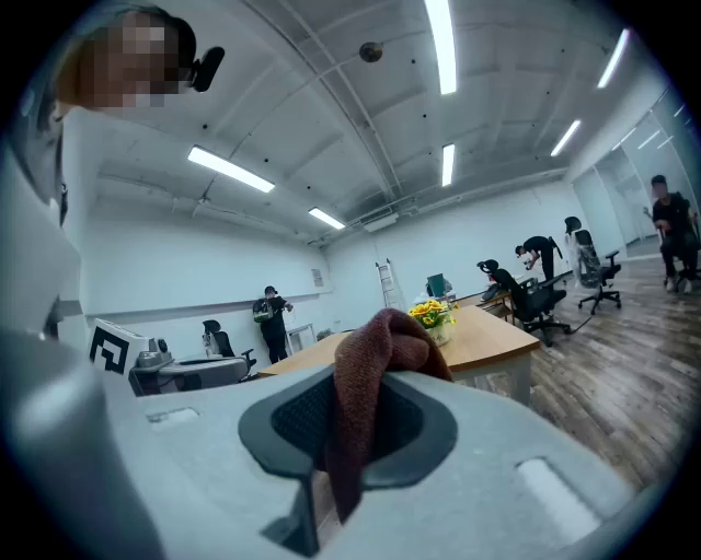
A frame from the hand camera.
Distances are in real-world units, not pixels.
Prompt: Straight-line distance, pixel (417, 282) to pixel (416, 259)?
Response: 64.7 cm.

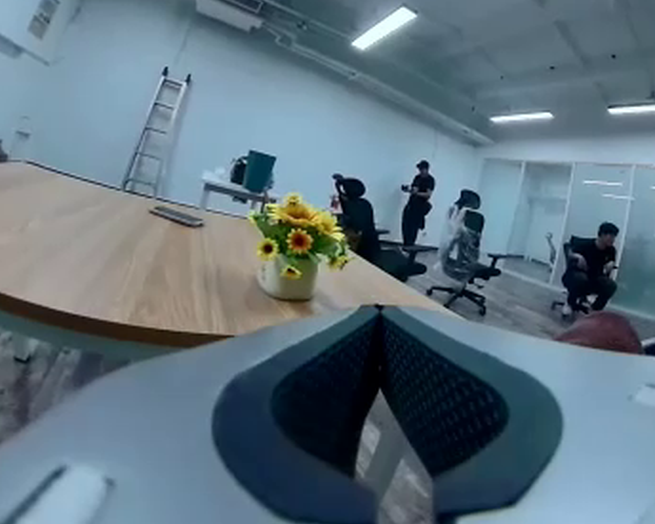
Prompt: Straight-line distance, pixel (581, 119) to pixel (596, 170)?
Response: 118.6 cm.

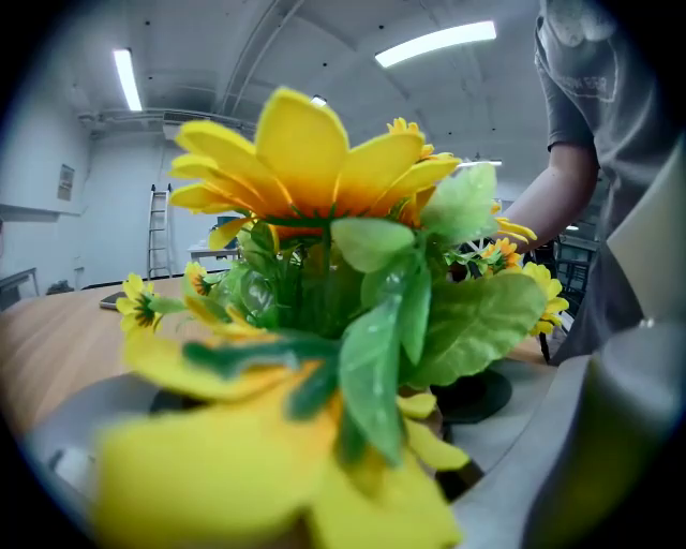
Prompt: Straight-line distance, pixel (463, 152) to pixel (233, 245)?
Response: 595.5 cm.

